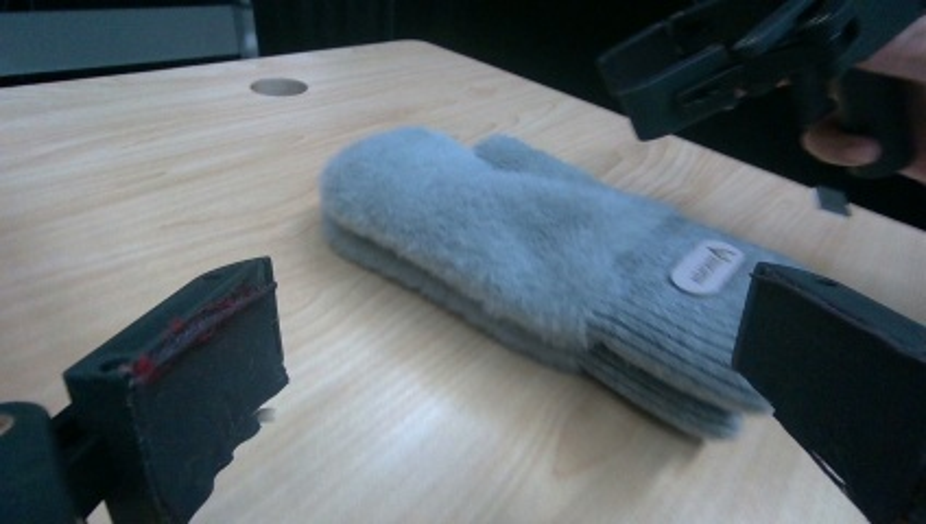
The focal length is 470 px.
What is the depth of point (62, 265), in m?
0.22
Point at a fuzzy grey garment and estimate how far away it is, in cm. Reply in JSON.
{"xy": [551, 247], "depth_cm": 18.9}
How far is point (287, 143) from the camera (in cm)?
34.3
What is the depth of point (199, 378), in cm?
6.6
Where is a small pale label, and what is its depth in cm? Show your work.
Location: (702, 274)
Endpoints: (691, 251), (724, 284)
Span in the image = sqrt((724 - 691)^2 + (284 - 251)^2) = 47 px
Real span ≈ 1.7 cm
Depth = focal length * real span / span in the image = 470 * 1.7 / 47 = 17.0 cm
